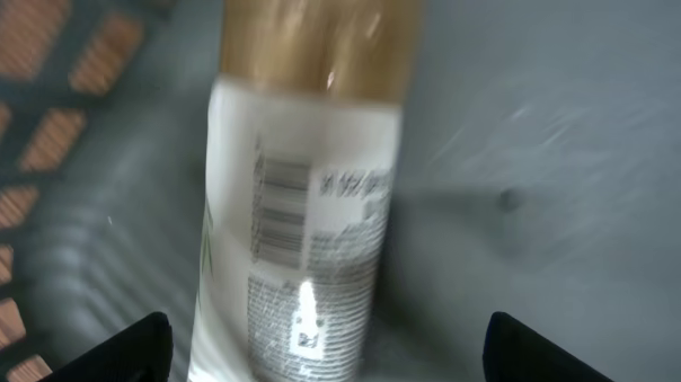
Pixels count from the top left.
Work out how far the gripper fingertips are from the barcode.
Looks like 38 millimetres.

